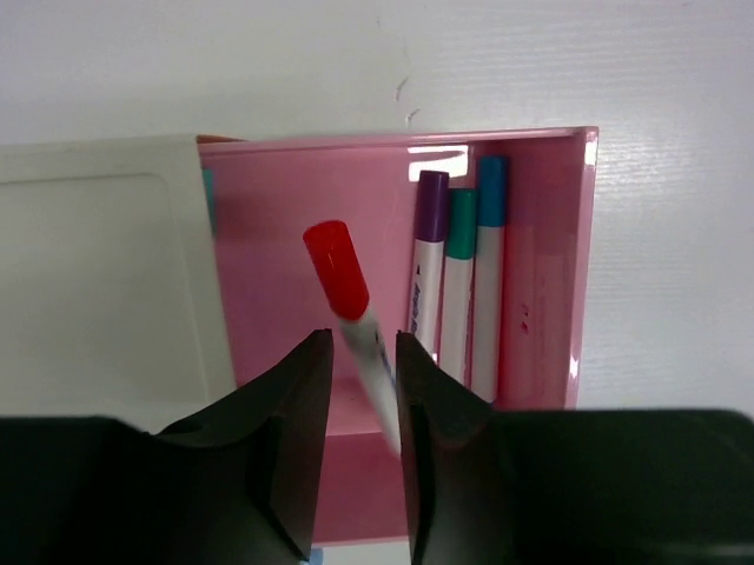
[request] Tell me whether the purple-capped marker @ 432,197 is left or right of the end effector.
[reply] Right
[request] In order to align with the pink container @ 276,187, should the arm translate left or right?
[reply] Left
[request] How far forward must the end effector still travel before its fingertips draw level with the pink container @ 276,187?
[reply] About 8.0 centimeters
[request] How far should I advance the hand so its fingertips are level with the purple-capped marker @ 432,197?
[reply] About 7.4 centimeters
